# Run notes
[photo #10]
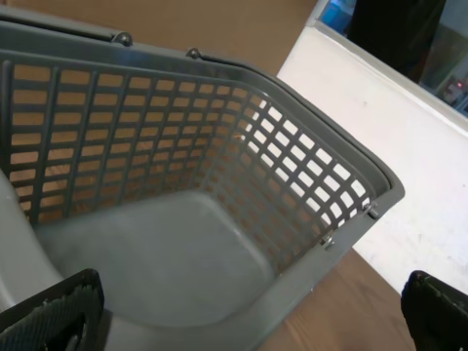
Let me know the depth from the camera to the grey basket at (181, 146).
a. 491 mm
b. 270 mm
a
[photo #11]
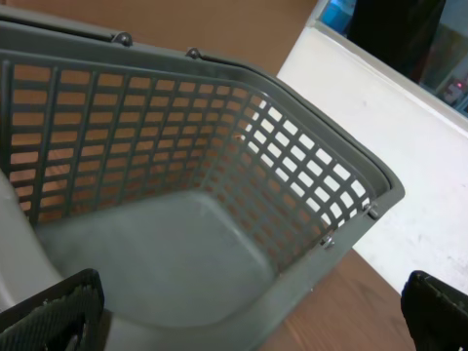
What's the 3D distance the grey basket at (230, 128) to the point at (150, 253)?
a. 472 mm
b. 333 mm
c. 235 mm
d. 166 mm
c
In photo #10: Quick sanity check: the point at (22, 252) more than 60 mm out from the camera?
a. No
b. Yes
b
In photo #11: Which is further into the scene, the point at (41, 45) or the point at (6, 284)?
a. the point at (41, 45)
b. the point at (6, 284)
a
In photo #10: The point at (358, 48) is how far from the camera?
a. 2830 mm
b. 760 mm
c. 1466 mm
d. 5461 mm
b
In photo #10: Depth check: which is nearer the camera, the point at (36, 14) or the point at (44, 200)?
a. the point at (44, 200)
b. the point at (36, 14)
b
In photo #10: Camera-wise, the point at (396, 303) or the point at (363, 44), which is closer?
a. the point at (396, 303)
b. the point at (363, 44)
a
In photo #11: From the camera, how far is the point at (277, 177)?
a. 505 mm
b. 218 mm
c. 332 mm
a
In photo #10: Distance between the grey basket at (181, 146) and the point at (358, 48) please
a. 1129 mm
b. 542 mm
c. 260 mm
b
